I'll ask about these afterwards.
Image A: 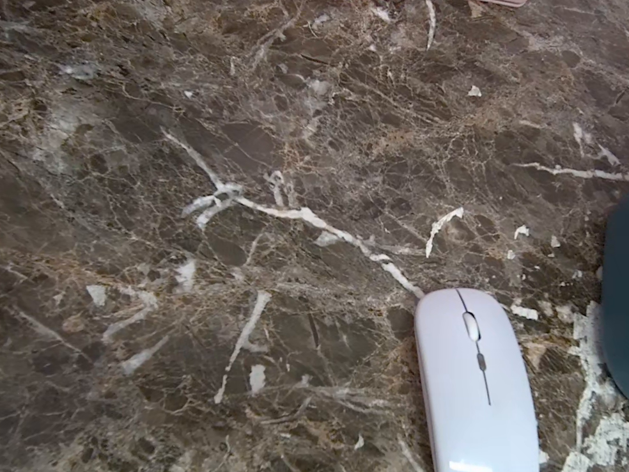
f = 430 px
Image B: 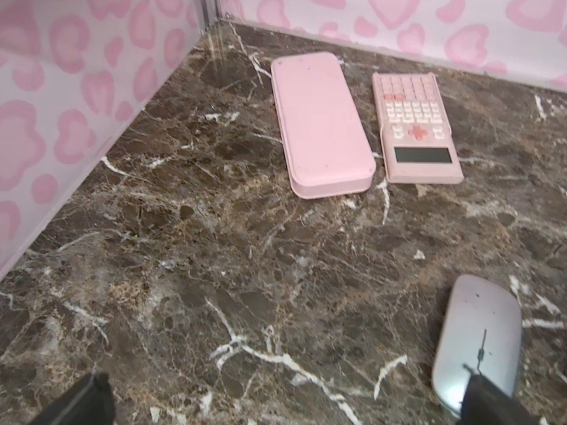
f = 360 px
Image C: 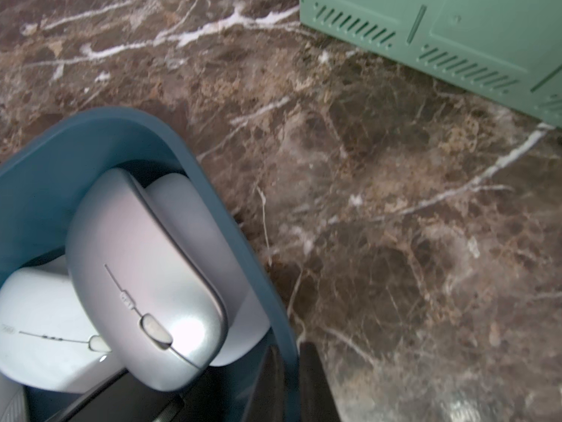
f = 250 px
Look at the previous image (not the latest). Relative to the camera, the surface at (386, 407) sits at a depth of 292 millimeters.
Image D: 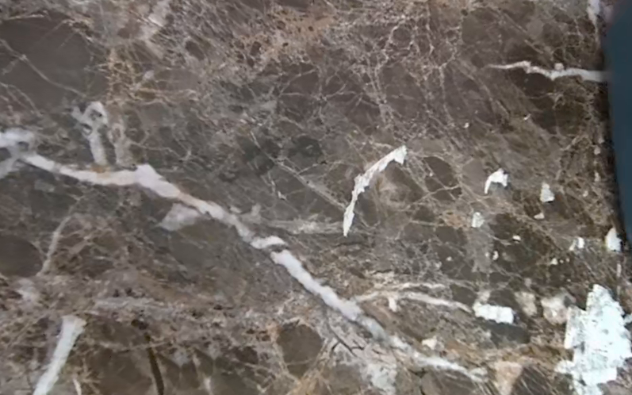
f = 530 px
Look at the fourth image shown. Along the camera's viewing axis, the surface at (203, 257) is 186 millimeters out.
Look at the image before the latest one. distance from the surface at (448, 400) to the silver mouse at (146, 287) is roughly 174 millimeters
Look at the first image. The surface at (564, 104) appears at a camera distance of 312 millimeters.
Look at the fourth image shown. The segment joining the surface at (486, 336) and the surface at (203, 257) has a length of 113 millimeters.
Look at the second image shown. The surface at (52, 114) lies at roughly 409 millimeters from the camera.
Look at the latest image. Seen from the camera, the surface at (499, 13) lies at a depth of 236 millimeters.
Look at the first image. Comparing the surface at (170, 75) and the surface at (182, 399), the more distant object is the surface at (170, 75).
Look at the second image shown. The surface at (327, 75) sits 450 millimeters from the camera.
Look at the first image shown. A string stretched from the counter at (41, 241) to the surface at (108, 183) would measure 40 millimeters.
